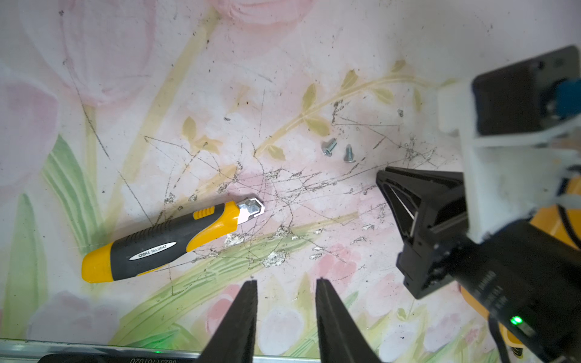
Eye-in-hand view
Query: How far laterally do the gripper fingers have to travel to be aligned with the screw located at column 327, row 149?
Result: 4.3 centimeters to the right.
Query: To center the gripper's aim on the screw located at column 327, row 149, which vertical direction in the camera picture?
Result: Up.
Query: How far is it, along the gripper's heading, from the fingertips to the screw located at column 327, row 149?
Result: 14.2 centimeters.
